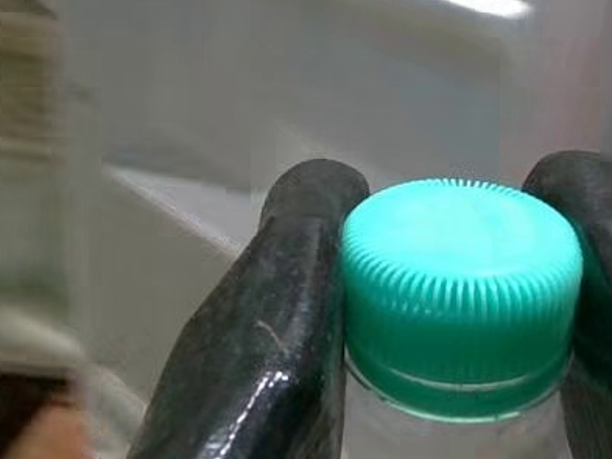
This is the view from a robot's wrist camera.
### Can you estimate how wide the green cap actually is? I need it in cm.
It's about 2.6 centimetres across.

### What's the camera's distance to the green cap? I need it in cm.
I'd say 6.9 centimetres.

